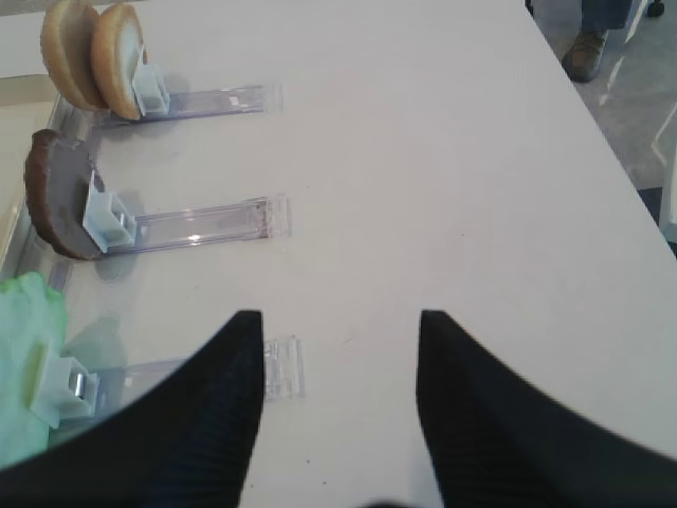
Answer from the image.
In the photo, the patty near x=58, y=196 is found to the left of the gripper.
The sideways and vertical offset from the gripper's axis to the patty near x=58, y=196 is 17.9 cm left and 3.0 cm down.
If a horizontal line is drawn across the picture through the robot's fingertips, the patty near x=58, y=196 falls above it.
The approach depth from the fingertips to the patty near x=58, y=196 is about 21.5 cm.
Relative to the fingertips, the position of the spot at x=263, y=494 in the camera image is lower.
